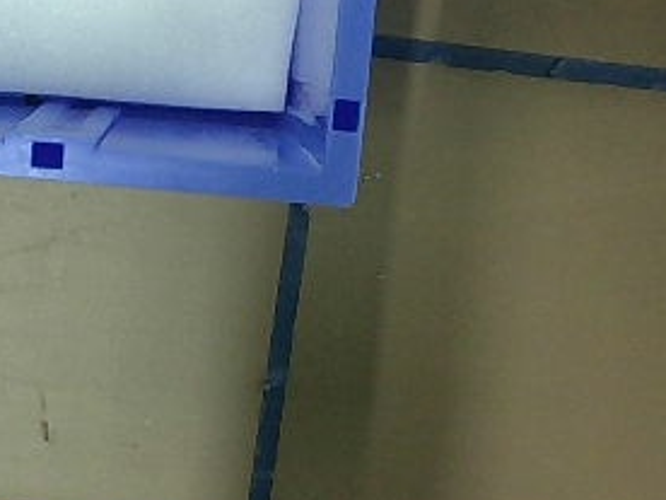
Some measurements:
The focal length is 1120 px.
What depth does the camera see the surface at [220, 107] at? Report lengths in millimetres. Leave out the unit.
456
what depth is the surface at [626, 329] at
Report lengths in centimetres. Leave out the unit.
53.4
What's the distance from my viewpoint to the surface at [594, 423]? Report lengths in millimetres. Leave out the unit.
542
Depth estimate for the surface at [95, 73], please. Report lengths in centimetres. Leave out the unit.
44.4
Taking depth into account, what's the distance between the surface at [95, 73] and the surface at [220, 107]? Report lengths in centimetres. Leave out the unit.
5.3
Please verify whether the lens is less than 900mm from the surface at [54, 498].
Yes.
